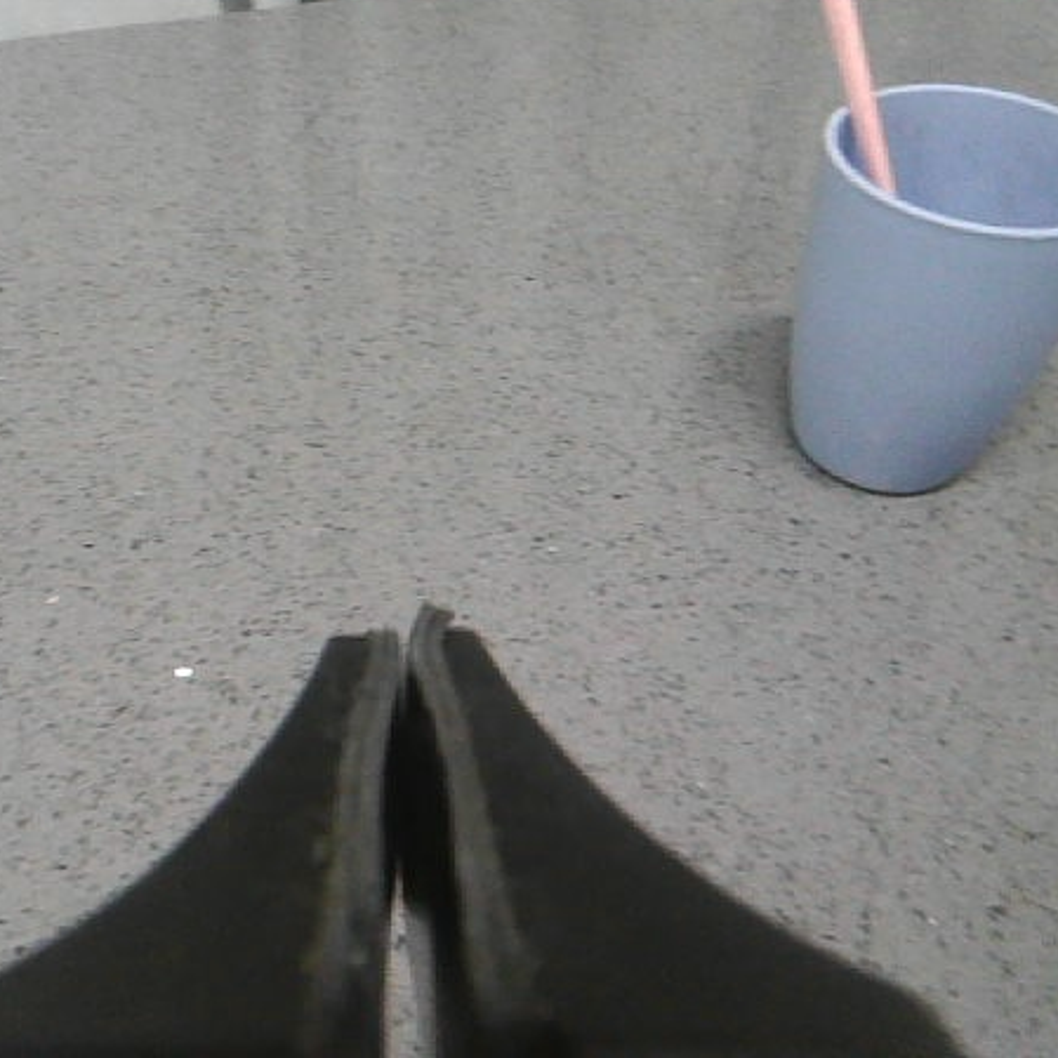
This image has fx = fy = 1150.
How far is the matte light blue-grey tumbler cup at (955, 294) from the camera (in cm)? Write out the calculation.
Actual size ≈ 7.1 cm
Endpoints: (814, 210), (1049, 350)
Apparent size = √((1049 - 814)² + (350 - 210)²) = 274 px
Distance = focal length × actual size / apparent size = 1150 × 7.1 / 274 = 29.8 cm
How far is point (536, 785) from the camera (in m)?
0.086
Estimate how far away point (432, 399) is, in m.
0.398
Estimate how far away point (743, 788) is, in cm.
29.0
